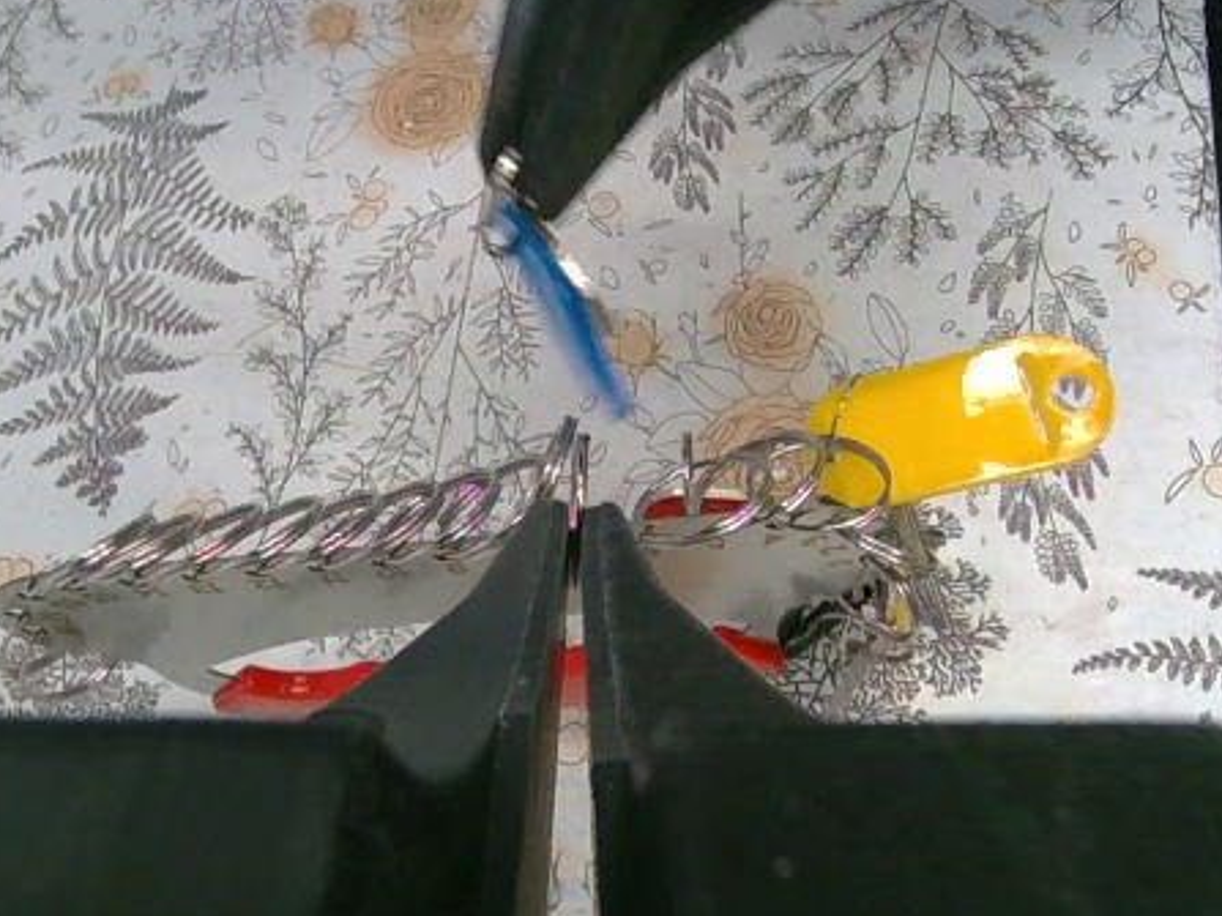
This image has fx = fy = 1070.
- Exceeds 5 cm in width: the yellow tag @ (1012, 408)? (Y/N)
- N
